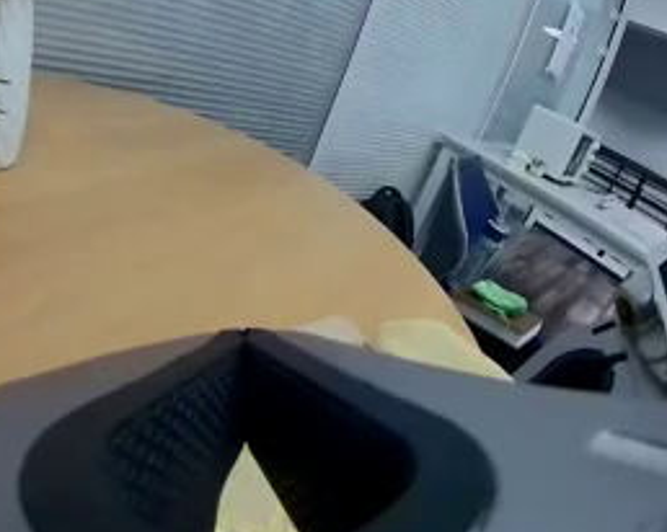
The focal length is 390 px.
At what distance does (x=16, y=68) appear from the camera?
10.24 inches

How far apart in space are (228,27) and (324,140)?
1.711 ft

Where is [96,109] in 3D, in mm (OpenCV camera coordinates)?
(-390, -244, 530)

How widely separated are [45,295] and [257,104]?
85.5 centimetres

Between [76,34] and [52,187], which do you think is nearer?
[52,187]

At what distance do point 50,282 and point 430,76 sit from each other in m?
1.461

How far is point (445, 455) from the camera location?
6.2 cm

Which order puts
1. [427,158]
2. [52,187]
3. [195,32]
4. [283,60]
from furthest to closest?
[427,158], [283,60], [195,32], [52,187]

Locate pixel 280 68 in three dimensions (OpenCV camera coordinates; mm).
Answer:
(-130, -522, 940)

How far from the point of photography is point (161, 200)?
1.372ft

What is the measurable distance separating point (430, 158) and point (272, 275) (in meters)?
1.504

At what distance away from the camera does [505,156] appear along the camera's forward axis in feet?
5.724

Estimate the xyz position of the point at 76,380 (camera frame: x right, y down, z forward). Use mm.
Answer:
(-52, 27, 73)

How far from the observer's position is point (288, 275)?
41.5 centimetres

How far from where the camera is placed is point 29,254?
10.53 inches

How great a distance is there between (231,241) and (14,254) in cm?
21.8

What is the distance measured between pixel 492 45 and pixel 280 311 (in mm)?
1724

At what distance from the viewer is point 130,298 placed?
11.51 inches

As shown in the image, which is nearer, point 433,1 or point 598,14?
point 433,1

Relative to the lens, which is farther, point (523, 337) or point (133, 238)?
point (523, 337)

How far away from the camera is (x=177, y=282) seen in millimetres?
332

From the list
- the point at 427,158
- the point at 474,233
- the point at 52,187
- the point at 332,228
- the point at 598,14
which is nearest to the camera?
the point at 52,187

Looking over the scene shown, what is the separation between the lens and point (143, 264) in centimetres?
32.7
